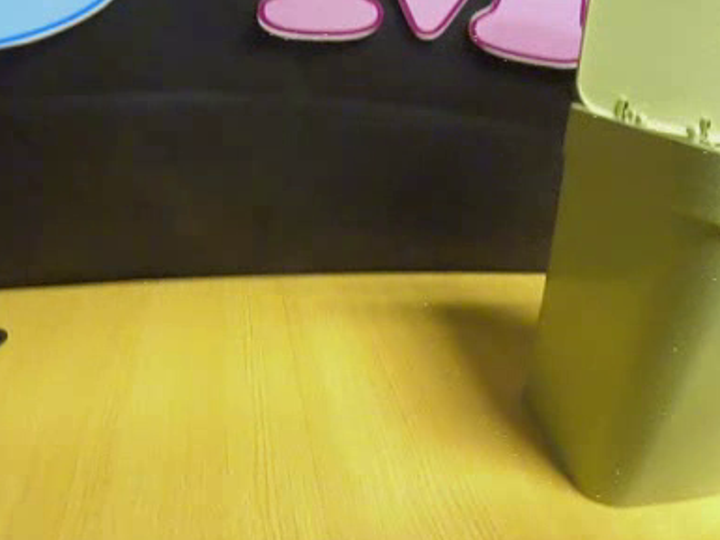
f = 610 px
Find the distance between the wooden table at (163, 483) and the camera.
The picture puts the wooden table at (163, 483) at a depth of 371 mm.

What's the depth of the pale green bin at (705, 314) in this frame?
Relative to the camera, the pale green bin at (705, 314) sits at a depth of 307 mm.

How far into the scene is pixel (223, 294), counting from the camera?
From the lens, pixel (223, 294) is about 667 mm away.

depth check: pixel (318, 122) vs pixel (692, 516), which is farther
Checking pixel (318, 122) against pixel (692, 516), the farther from the camera turns out to be pixel (318, 122).

